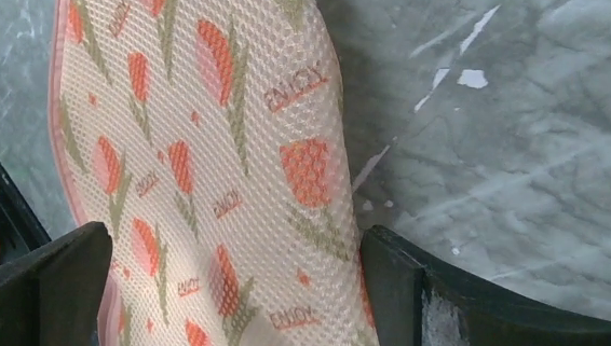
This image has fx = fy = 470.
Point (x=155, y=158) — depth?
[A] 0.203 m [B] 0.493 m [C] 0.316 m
A
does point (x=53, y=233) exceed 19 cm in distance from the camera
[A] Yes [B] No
A
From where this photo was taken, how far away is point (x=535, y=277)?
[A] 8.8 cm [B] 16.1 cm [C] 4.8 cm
B
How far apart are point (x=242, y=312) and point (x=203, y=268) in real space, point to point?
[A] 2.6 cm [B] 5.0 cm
A
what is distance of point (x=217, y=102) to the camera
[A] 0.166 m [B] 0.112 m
A
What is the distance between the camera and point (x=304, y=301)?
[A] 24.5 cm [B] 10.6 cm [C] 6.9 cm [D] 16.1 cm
D
